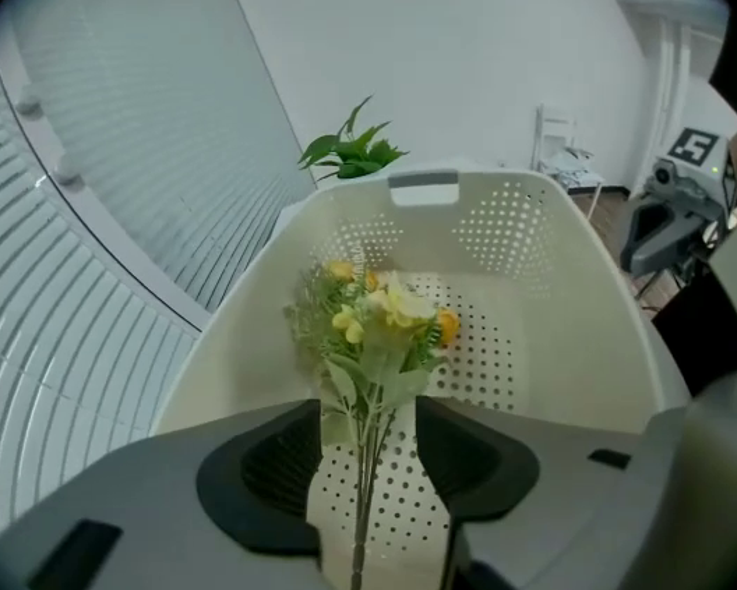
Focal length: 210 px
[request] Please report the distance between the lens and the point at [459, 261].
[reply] 0.255m
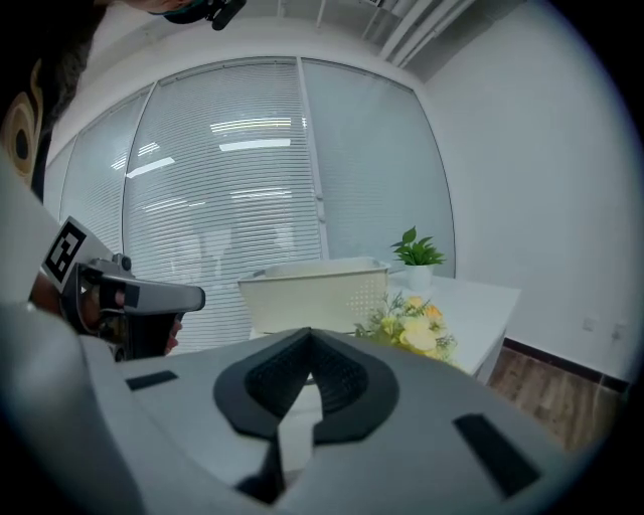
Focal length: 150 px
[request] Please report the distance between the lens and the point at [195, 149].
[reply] 0.542m
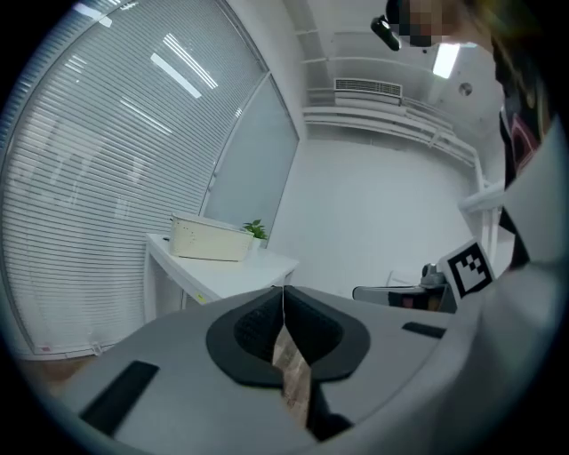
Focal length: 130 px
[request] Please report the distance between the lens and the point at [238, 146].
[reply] 0.914m
